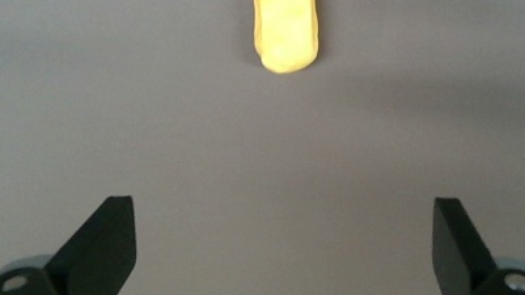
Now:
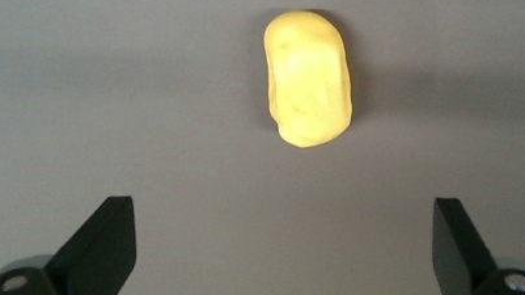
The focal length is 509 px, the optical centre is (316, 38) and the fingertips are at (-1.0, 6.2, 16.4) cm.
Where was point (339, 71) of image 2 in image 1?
[310, 13]
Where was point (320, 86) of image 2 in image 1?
[295, 24]
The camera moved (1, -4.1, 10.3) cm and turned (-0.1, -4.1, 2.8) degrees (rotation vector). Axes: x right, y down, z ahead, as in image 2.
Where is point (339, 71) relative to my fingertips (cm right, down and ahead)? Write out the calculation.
In image 1: (310, 13)
Lens distortion: small
Without the rotation = (310, 13) rotated by (0.1, 4.1, -2.8) degrees = (345, 12)
Parallax in y = 12 - 71 = -59 px
Pixels from centre = 12 - 38 = -26 px
Depth = (focal length * move down - pixels from centre * move ahead) / parallax = (509 * (-4.1) - (-26) * 10.3) / (-59) = (-2086.9 - (-267.8)) / (-59) = -1819.1 / (-59) = 30.8 cm
Right of the camera = (x - centre x) * depth / focal length = (339 - 316) * 30.8 / 509 = 1.4 cm
Down from the camera = (y - centre y) * depth / focal length = (71 - 38) * 30.8 / 509 = 2.0 cm
From the fingertips = (right, down, depth) - fingertips = (1.4, 2.0, 30.8) - (-1.0, 6.2, 16.4) = (2.4, -4.2, 14.4) cm
Between the fingers? no
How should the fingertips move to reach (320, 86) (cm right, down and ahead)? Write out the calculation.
In image 1: (295, 24)
Lens distortion: small
Without the rotation = (295, 24) rotated by (0.1, 4.1, -2.8) degrees = (331, 23)
Parallax in y = 23 - 86 = -63 px
Pixels from centre = 23 - 38 = -15 px
Depth = (focal length * move down - pixels from centre * move ahead) / parallax = (509 * (-4.1) - (-15) * 10.3) / (-63) = (-2086.9 - (-154.5)) / (-63) = -1932.4 / (-63) = 30.7 cm
Right of the camera = (x - centre x) * depth / focal length = (320 - 316) * 30.7 / 509 = 0.2 cm
Down from the camera = (y - centre y) * depth / focal length = (86 - 38) * 30.7 / 509 = 2.9 cm
From the fingertips = (right, down, depth) - fingertips = (0.2, 2.9, 30.7) - (-1.0, 6.2, 16.4) = (1.2, -3.3, 14.3) cm
Between the fingers? no
